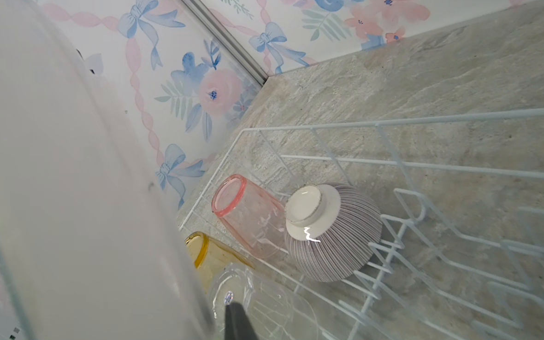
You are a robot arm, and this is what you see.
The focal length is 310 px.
**Question:** quick check: point <474, 174> or point <434, 39> closer to cam?
**Answer:** point <474, 174>

**Question:** quick check: point <162, 134> or point <512, 121> closer to cam?
**Answer:** point <512, 121>

**Question:** quick check: point <399, 59> or point <535, 68> closer to cam?
**Answer:** point <535, 68>

**Question:** What's the depth of point <320, 288> in this frame in metres?
**Answer:** 0.396 meters

**Question:** How far is it from point <474, 174> over to point <399, 59> in metres?
**Answer:** 0.256 meters

